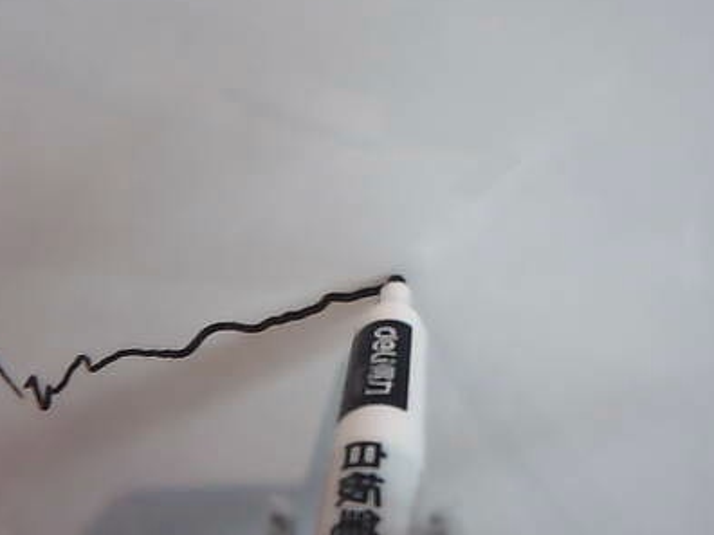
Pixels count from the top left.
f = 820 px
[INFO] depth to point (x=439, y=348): 19.4 centimeters.
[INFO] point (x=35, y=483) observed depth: 26.7 centimeters.
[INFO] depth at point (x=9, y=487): 27.2 centimeters.
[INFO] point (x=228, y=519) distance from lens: 24.5 centimeters.
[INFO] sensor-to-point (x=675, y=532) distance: 19.3 centimeters.
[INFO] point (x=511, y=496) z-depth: 20.5 centimeters.
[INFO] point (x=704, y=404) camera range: 17.7 centimeters.
